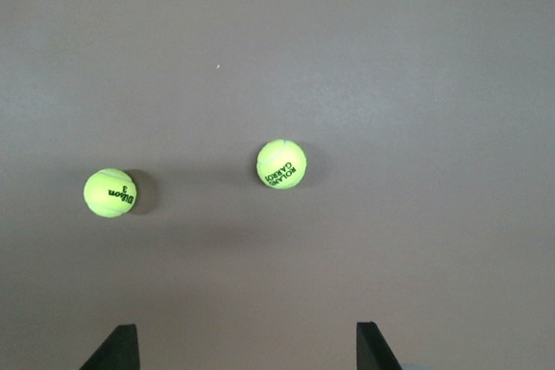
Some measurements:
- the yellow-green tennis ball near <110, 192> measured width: 6.6 cm
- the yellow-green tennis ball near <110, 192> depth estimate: 49.7 cm
